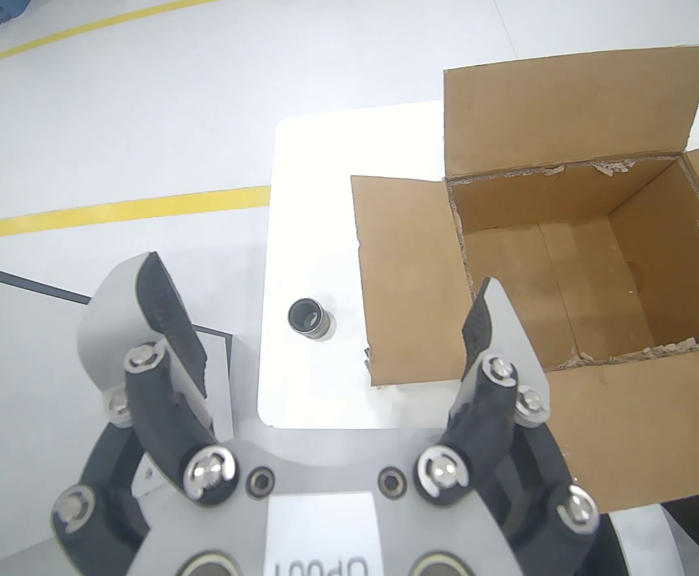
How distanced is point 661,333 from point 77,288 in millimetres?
1759

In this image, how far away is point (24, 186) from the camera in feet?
4.545

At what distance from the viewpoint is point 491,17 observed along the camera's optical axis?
1.460 meters

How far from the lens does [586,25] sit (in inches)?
54.98

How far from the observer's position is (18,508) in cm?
35.2

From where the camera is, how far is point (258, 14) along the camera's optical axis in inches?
63.27

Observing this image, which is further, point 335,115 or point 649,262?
point 335,115

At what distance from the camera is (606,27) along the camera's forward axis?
4.537ft

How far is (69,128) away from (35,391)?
179.8cm

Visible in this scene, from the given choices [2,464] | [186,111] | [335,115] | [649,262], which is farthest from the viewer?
[186,111]

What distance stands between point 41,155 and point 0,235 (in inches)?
18.38

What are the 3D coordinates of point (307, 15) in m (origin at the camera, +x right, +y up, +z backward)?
(-0.227, 1.503, -1.571)

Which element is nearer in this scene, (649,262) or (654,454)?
(654,454)

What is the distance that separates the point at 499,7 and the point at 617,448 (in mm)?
2064

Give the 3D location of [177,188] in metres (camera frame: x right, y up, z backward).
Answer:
(-0.766, 0.441, -1.325)

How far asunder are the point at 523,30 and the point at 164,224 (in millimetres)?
1934

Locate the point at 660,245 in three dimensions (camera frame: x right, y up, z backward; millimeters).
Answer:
(435, 57, -427)

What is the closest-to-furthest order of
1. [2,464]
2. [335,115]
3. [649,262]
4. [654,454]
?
[654,454] < [2,464] < [649,262] < [335,115]

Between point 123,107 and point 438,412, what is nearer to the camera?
point 438,412

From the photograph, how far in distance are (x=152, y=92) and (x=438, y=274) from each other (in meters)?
1.914

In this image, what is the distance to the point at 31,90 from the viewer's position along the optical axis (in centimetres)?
159.3

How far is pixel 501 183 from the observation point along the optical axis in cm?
39.6

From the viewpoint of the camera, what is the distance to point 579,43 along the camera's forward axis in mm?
1370
